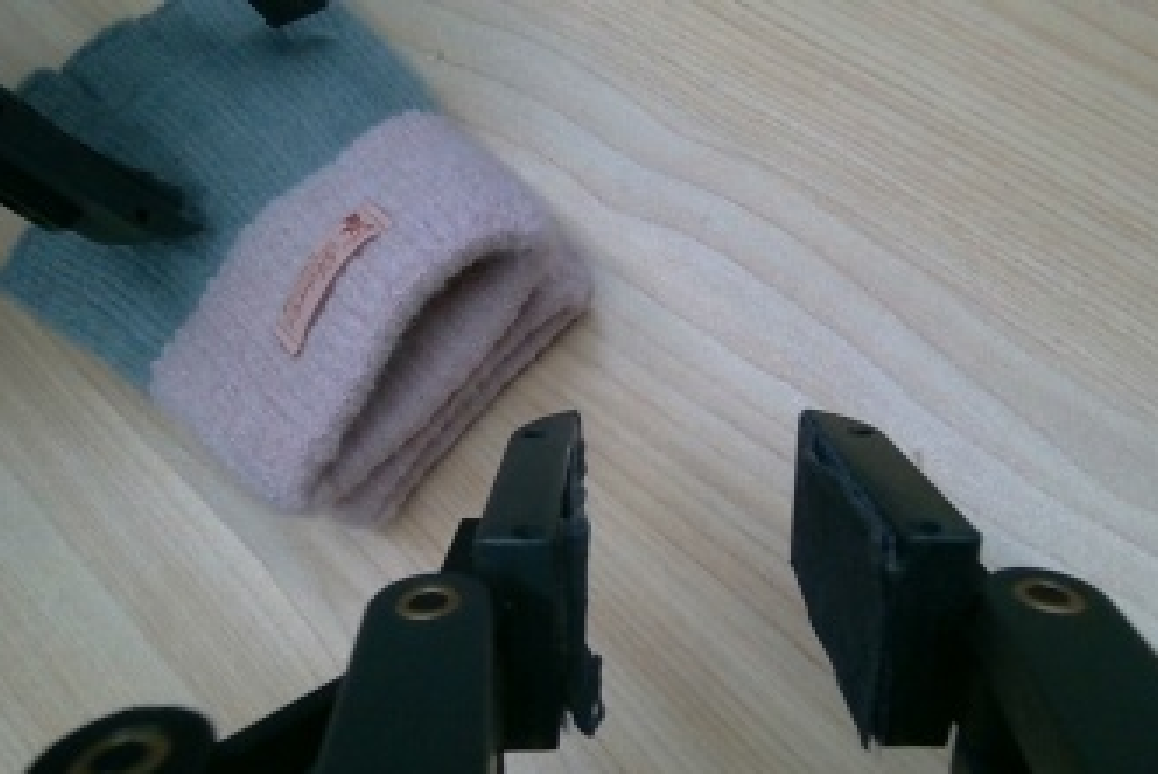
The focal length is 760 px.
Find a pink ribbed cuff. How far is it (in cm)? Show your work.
Pixel: (330, 422)
Opposite edges: (229, 466), (505, 173)
Size in the image = √((505 - 229)² + (466 - 173)²) = 403 px
True size ≈ 8.0 cm
Depth = focal length · true size / size in the image = 760 · 8.0 / 403 = 15.1 cm
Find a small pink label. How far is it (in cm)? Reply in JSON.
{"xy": [365, 222], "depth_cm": 14.6}
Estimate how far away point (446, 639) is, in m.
0.063
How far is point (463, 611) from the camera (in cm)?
6.7
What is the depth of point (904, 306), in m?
0.175
